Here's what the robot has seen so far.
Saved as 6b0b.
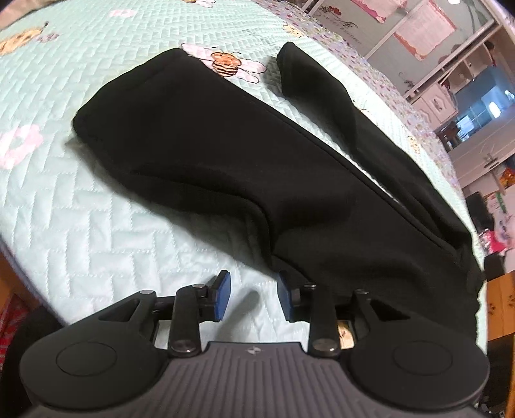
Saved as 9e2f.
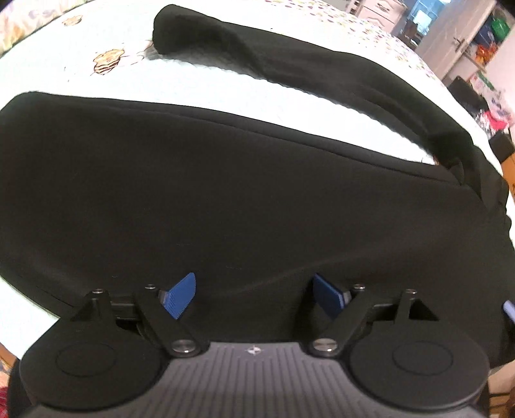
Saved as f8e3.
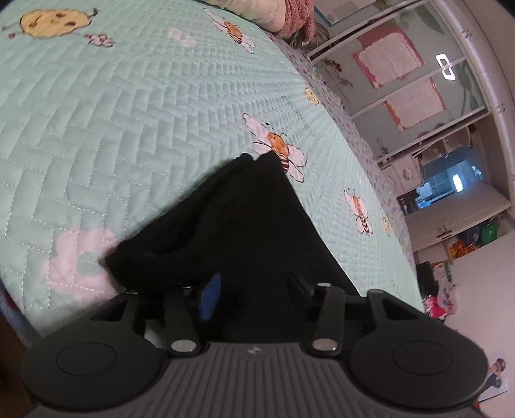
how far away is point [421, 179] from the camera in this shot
Roughly 2.152 m from the viewpoint.
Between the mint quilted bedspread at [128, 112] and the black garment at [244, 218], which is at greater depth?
The black garment sits farther back.
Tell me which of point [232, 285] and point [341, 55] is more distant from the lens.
Point [341, 55] is further away.
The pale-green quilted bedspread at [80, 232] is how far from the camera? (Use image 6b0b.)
Around 0.140 m.
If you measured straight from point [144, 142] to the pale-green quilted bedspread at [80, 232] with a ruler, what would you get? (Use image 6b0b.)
Looks like 0.087 m.
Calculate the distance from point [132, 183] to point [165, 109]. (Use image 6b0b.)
Roughly 0.080 m in a straight line.
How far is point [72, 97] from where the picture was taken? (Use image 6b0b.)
Approximately 0.173 m.
